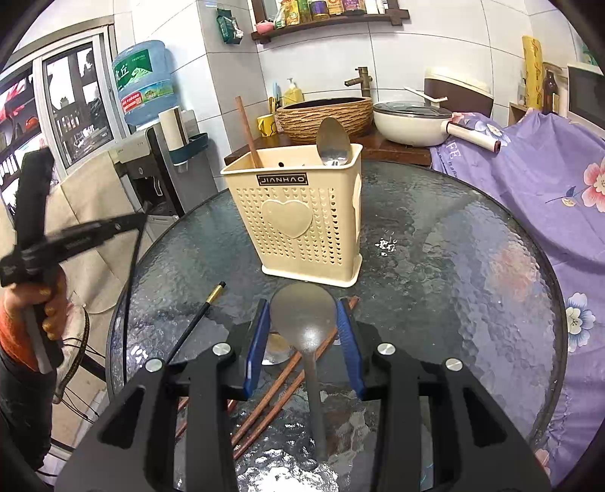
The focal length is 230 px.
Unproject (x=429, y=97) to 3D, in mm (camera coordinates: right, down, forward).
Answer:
(433, -498, 584)

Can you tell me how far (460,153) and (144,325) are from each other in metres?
0.877

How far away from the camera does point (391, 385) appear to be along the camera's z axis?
59 mm

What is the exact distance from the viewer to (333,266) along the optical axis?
27.3 cm

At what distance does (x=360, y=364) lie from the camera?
0.073 m

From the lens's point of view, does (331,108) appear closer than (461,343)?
No

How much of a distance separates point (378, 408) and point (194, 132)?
115.0cm

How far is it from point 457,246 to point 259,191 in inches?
11.63

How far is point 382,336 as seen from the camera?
0.737ft

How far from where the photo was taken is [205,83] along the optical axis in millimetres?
752

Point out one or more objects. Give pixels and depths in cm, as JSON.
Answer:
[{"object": "steel spoon", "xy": [304, 318], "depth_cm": 11.8}, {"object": "brown chopstick", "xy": [247, 129], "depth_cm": 26.8}]

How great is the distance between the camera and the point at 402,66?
2.512 feet

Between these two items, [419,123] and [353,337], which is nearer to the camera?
[353,337]

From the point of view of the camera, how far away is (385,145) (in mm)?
692

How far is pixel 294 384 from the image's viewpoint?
0.647 feet

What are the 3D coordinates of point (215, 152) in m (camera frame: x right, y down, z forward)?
(-0.407, -0.435, 0.982)

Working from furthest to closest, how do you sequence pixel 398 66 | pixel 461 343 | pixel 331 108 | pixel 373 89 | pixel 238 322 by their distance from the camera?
pixel 373 89, pixel 398 66, pixel 331 108, pixel 238 322, pixel 461 343

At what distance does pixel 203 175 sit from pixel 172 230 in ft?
2.064
